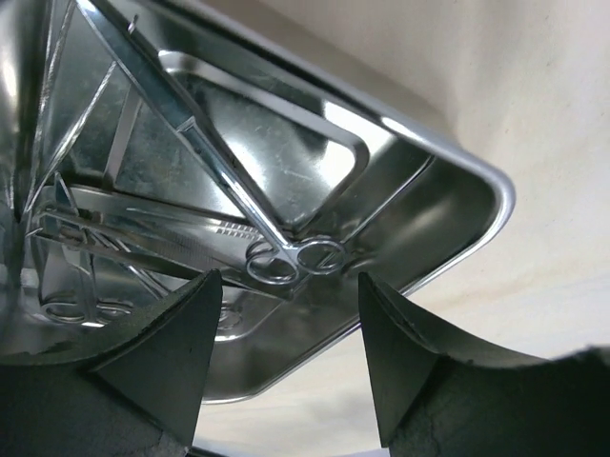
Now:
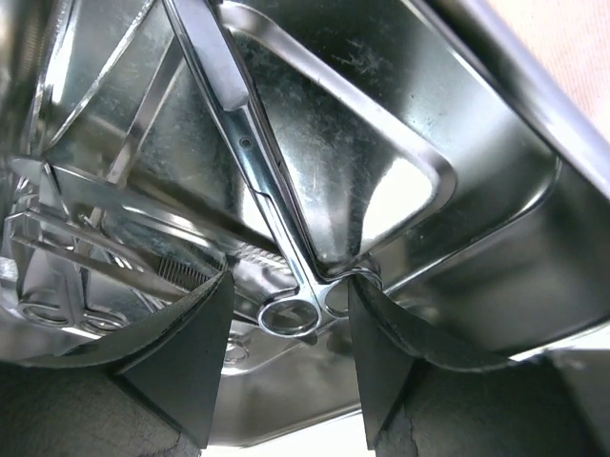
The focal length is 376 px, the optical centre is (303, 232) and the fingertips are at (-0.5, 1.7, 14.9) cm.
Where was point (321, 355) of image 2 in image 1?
[304, 309]
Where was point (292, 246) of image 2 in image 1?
[260, 218]
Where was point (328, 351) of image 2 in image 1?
[308, 305]
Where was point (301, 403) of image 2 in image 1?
[290, 348]
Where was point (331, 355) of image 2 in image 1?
[311, 307]
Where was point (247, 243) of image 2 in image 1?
[224, 221]
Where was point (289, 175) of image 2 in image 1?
[243, 167]
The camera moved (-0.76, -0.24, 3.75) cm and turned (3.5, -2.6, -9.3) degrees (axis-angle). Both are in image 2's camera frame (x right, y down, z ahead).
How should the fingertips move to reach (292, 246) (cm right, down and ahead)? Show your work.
In image 1: (260, 218)
Lens distortion: small
Corrected for the turn = (260, 218) rotated by (-3.5, 2.6, 9.3) degrees = (278, 236)
Parallax in x = 278 - 292 = -14 px
Pixels from centre = 278 - 303 = -25 px
Depth = (focal length * move right - pixels from centre * move ahead) / parallax = (376 * (-0.76) - (-25) * 3.75) / (-14) = (-285.76 - (-93.75)) / (-14) = -192.01 / (-14) = 13.7 cm
Right of the camera = (x - centre x) * depth / focal length = (292 - 303) * 13.7 / 376 = -0.4 cm
Down from the camera = (y - centre y) * depth / focal length = (246 - 232) * 13.7 / 376 = 0.5 cm
Offset = (right, down, depth) - fingertips = (-0.4, 0.5, 13.7) - (-0.5, 1.7, 14.9) = (0.1, -1.2, -1.2) cm
Would the fingertips close on that exact spot? maybe
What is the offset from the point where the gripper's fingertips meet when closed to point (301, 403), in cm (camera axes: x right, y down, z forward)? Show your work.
In image 1: (290, 348)
Lens distortion: small
Corrected for the turn = (290, 348) rotated by (-3.5, 2.6, 9.3) degrees = (286, 371)
Parallax in y = 371 - 403 = -32 px
Pixels from centre = 371 - 232 = 139 px
Depth = (focal length * move down - pixels from centre * move ahead) / parallax = (376 * (-0.24) - 139 * 3.75) / (-32) = (-90.24 - 521.25) / (-32) = -611.49 / (-32) = 19.1 cm
Right of the camera = (x - centre x) * depth / focal length = (301 - 303) * 19.1 / 376 = -0.1 cm
Down from the camera = (y - centre y) * depth / focal length = (403 - 232) * 19.1 / 376 = 8.7 cm
Offset = (right, down, depth) - fingertips = (-0.1, 8.7, 19.1) - (-0.5, 1.7, 14.9) = (0.4, 7.0, 4.2) cm
Would the fingertips close on that exact spot? no
